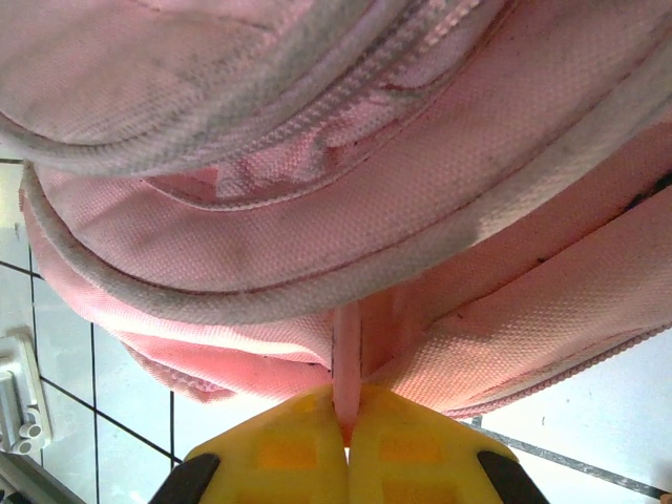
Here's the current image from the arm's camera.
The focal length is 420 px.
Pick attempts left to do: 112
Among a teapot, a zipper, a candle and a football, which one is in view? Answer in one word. Zipper
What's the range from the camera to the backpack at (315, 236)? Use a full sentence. Seen from the camera, the backpack at (315, 236) lies at a depth of 8 centimetres.
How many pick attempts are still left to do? 112 pick attempts
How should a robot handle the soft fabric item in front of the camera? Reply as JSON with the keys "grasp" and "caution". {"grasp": "pinch a strap or loop firmly", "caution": "lift slowly, as the fabric can sag and swing"}
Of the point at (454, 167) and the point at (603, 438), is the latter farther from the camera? yep
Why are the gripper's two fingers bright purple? They aren't purple; they're yellow.
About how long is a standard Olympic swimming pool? A standard Olympic swimming pool is 50 metres long.
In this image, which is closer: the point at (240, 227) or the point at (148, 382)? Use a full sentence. Weighing the point at (240, 227) against the point at (148, 382) for camera distance, the nearer is the point at (240, 227).
